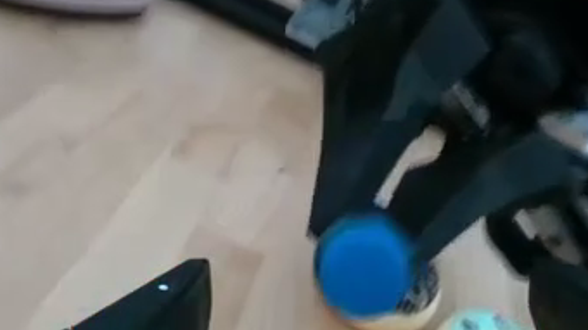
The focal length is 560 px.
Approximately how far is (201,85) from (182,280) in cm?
40.0

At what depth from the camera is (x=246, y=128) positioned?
0.46 m

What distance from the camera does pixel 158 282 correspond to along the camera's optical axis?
95 mm

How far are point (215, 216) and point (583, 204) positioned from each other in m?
0.23

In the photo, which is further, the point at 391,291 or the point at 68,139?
the point at 68,139

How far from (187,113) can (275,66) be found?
141mm

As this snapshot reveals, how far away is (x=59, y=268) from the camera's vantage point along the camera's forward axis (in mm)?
297

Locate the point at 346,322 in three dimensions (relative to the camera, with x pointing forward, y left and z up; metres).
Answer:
(0.341, -0.033, -0.097)

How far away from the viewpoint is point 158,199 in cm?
36.1

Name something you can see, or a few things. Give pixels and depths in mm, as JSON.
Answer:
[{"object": "cap", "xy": [364, 265], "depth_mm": 106}]

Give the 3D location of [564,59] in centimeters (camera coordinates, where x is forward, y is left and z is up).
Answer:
(18.6, -9.2, 3.6)

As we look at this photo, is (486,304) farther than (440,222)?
Yes

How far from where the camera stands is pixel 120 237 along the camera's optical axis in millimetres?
327

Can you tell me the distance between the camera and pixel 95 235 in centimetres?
32.2

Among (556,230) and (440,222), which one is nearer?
(440,222)

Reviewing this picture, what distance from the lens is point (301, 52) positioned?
0.58 metres

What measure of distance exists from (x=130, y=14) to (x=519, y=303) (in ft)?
1.37

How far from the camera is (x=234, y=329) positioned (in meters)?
0.31
